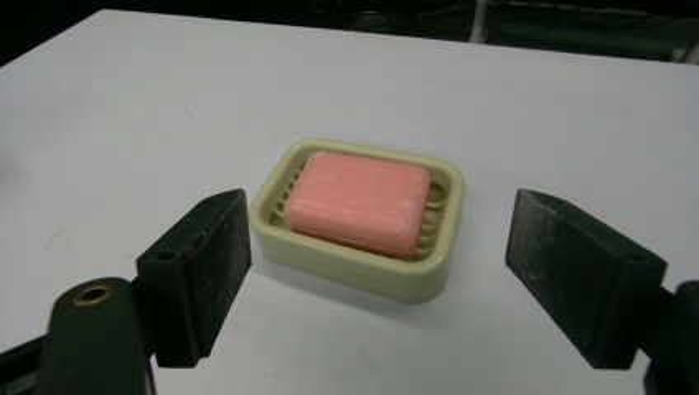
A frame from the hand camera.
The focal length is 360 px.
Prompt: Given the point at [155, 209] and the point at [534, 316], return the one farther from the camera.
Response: the point at [155, 209]

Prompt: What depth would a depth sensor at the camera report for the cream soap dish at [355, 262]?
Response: about 19.1 cm

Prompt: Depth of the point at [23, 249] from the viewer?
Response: about 26.5 cm

